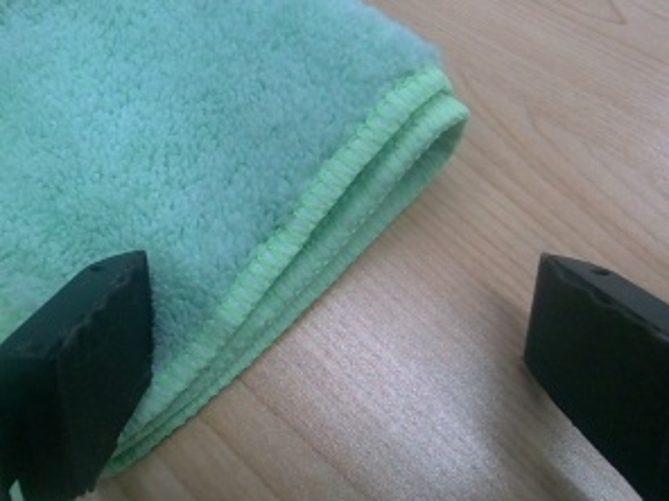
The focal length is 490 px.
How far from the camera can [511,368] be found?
105 millimetres

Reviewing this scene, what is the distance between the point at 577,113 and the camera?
5.40 inches

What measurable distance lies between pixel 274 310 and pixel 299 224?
0.055 ft

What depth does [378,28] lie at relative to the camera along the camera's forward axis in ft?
0.30

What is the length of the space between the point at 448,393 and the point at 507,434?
1.3 centimetres

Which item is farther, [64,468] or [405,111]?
[405,111]

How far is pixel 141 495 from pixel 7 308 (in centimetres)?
4.4

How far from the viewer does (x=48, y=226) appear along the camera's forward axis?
95 mm

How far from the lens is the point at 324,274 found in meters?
0.11

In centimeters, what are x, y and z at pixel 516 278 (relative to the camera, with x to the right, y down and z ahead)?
(4.1, 0.6, 11.4)

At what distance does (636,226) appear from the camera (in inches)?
4.78

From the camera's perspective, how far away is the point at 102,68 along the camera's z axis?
4.15 inches

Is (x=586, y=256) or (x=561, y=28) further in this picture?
(x=561, y=28)

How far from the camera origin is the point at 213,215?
90 mm

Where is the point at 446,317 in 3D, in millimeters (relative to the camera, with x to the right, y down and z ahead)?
(24, 15, 109)

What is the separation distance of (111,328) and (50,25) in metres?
0.09

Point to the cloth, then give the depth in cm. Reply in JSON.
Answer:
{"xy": [159, 141], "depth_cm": 9.7}

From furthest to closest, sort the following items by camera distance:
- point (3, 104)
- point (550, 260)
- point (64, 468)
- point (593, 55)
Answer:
point (593, 55)
point (3, 104)
point (550, 260)
point (64, 468)
